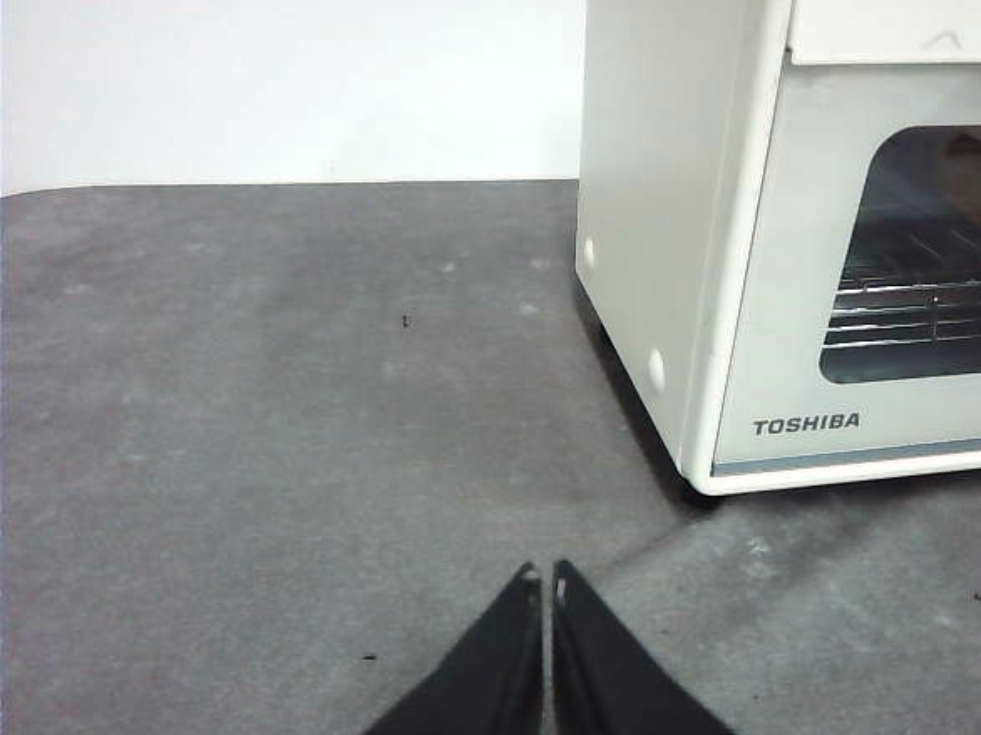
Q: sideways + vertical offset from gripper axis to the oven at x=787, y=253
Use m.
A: Move the gripper 0.074 m right and 0.032 m up.
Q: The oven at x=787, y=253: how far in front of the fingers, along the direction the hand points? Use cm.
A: 12.3 cm forward.
